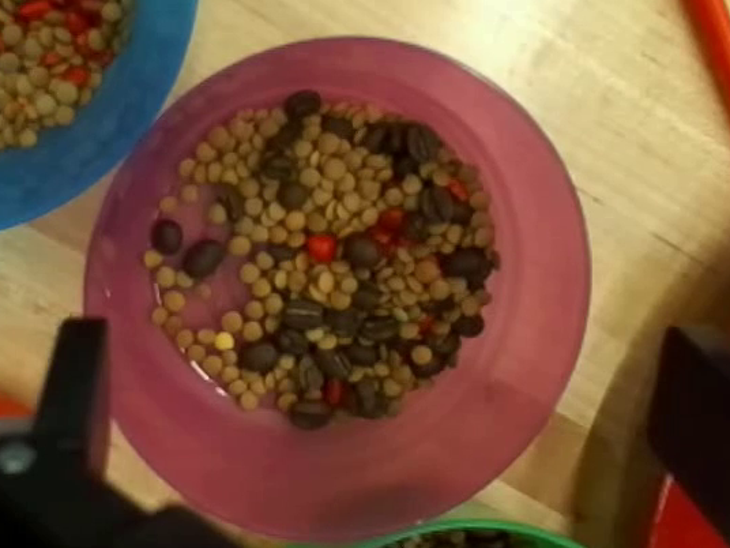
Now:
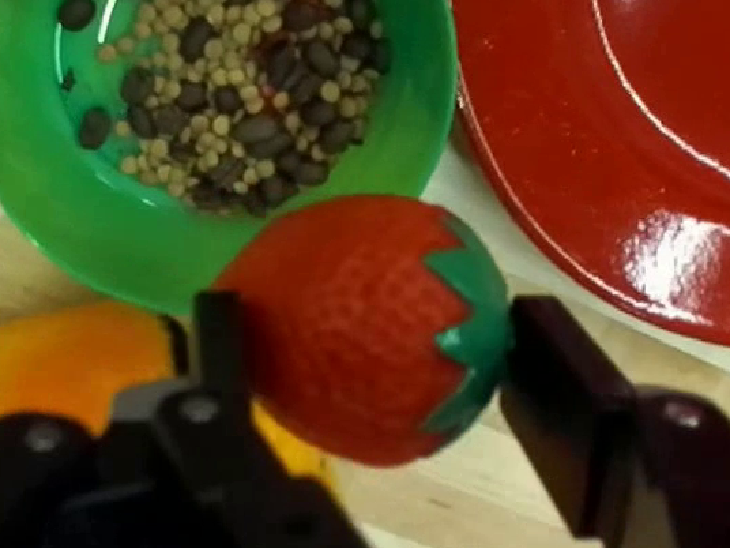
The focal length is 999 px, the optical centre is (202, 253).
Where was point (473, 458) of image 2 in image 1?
out of view
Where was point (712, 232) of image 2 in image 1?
out of view
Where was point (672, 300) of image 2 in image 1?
out of view
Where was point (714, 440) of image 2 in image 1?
on the gripper
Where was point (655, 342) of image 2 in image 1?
out of view
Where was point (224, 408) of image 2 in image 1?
on the gripper
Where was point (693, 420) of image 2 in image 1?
on the gripper
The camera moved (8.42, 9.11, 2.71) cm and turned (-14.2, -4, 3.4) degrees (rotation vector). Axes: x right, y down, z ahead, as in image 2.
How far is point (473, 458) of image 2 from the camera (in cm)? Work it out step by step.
Match in image 1: out of view, so can't triangulate
Depth ≈ 34.9 cm
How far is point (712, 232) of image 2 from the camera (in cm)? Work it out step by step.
Match in image 1: out of view, so can't triangulate
Depth ≈ 30.1 cm
